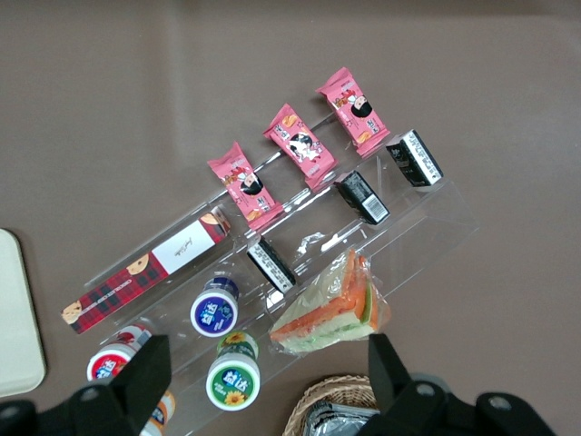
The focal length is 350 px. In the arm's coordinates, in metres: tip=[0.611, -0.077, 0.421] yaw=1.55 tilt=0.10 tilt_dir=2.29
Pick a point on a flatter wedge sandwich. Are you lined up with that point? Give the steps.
Flatter wedge sandwich: at (331, 310)
Spot straight below the gripper: (271, 235)
Gap right in the picture ≈ 0.059 m
Gap up in the picture ≈ -0.053 m
Picture right, in the arm's axes = (cos(yaw), sin(yaw)) = (cos(1.55), sin(1.55)) = (0.021, 1.000)
Picture up, in the arm's axes = (-sin(yaw), cos(yaw)) = (-1.000, 0.021)
Move = gap right × picture right + gap up × picture up = 0.059 × (0.021, 1.000) + (-0.053) × (-1.000, 0.021) = (0.054, 0.058) m
Target = tip + move = (0.611, -0.077) + (0.054, 0.058) = (0.665, -0.019) m
Length of the move = √(0.054² + 0.058²) = 0.079 m
Lined up (within 0.02 m)? 0.079 ≥ 0.02, so no
